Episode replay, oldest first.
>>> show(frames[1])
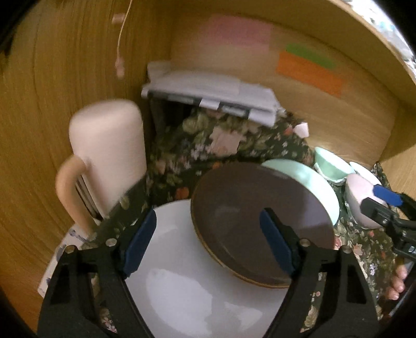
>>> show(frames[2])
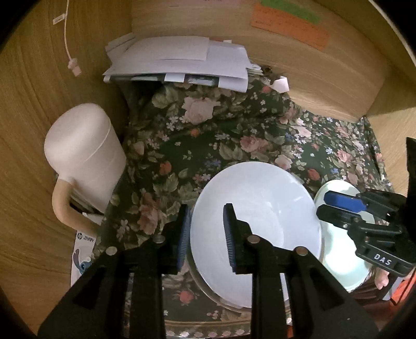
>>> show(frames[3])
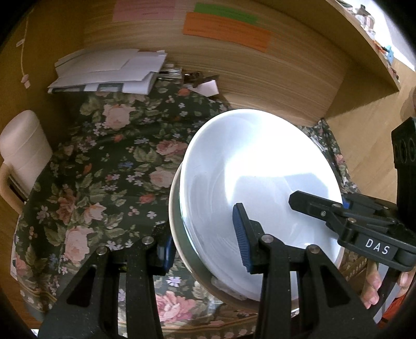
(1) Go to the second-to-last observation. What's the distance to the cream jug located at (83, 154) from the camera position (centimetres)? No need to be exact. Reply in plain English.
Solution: Along the camera's viewing axis, the cream jug located at (83, 154) is 11 cm out.
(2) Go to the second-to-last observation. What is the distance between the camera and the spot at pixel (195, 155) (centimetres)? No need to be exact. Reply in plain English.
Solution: The range from the camera to the spot at pixel (195, 155) is 26 cm.
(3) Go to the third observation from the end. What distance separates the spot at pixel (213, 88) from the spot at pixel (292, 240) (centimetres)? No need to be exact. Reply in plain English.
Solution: Straight-line distance, the spot at pixel (213, 88) to the spot at pixel (292, 240): 23 cm.
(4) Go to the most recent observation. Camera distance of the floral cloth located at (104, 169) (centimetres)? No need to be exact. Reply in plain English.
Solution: The floral cloth located at (104, 169) has a depth from the camera of 23 cm.
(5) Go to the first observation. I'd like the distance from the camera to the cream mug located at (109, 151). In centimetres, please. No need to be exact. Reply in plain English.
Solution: Looking through the camera, the cream mug located at (109, 151) is about 12 cm away.
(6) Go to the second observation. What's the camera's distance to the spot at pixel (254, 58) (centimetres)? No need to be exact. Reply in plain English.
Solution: The distance from the camera to the spot at pixel (254, 58) is 30 cm.
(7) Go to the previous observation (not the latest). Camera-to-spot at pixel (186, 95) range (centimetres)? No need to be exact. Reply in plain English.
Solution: The distance between the camera and the spot at pixel (186, 95) comes out to 22 cm.
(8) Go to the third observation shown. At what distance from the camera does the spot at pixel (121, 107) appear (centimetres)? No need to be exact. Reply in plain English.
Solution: In camera coordinates, the spot at pixel (121, 107) has a depth of 23 cm.
